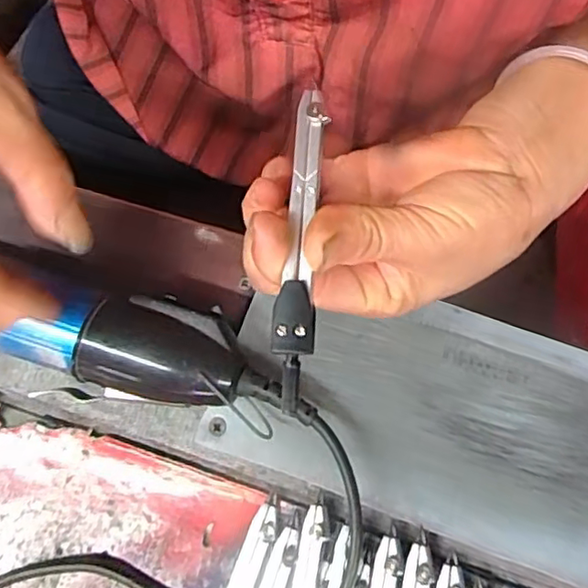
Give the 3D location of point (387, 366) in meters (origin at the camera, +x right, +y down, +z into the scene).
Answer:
(0.044, 0.031, 0.270)

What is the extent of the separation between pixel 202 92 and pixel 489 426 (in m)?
0.25

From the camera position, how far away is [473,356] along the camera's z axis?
0.27 meters

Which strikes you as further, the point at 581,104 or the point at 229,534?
the point at 229,534

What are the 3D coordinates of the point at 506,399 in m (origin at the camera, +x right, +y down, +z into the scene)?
(0.097, 0.046, 0.266)

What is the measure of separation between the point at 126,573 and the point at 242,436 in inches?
2.80

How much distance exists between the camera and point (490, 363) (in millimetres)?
269

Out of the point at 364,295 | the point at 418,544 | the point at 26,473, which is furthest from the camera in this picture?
the point at 26,473

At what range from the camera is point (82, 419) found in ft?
0.96

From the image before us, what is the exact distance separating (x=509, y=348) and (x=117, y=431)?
18.5 cm

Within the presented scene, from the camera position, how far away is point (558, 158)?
0.23 meters

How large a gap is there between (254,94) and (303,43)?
0.04 m

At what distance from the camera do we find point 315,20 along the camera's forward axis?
0.27 m

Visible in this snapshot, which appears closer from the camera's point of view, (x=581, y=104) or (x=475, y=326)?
(x=581, y=104)

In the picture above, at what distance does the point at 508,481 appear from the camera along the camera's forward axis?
260 mm

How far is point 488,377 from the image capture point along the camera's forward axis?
0.879 feet

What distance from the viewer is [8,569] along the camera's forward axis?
11.09 inches

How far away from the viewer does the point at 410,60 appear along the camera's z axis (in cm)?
24.4

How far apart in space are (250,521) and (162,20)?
0.23 m

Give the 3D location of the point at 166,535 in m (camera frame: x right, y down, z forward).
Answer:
(-0.053, 0.100, 0.277)

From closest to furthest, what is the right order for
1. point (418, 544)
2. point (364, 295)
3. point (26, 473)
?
point (364, 295) → point (418, 544) → point (26, 473)

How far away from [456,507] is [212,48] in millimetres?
246
